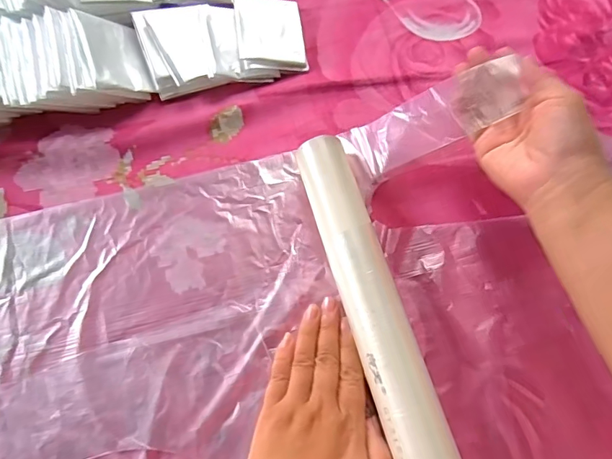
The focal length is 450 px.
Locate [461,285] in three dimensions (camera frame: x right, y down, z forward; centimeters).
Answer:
(11.7, 4.2, 34.1)

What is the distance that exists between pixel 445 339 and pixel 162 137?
0.931 feet

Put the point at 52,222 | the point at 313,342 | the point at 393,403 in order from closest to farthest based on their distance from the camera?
the point at 393,403
the point at 313,342
the point at 52,222

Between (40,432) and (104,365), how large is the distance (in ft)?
0.185

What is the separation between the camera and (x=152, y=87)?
409 millimetres

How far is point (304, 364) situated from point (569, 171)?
21.1 cm

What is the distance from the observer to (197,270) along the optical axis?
0.350 meters

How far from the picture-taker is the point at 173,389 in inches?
12.43

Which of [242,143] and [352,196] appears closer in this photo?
[352,196]

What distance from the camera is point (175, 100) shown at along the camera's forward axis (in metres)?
0.412

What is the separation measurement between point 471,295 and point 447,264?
29mm

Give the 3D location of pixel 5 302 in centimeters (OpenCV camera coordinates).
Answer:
(-22.5, 5.5, 34.2)

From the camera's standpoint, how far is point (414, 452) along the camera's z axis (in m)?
0.272

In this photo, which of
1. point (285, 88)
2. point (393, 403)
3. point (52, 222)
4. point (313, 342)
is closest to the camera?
point (393, 403)

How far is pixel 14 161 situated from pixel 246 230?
207mm

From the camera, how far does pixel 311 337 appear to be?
32.1 centimetres

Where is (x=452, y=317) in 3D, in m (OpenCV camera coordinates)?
(0.107, 0.064, 0.331)

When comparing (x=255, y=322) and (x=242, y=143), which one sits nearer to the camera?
(x=255, y=322)

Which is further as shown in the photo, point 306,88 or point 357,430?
point 306,88

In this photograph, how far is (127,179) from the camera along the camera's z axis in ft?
1.258

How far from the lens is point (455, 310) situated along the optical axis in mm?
332

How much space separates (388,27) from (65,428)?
0.433 metres

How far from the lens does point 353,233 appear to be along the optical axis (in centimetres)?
33.0
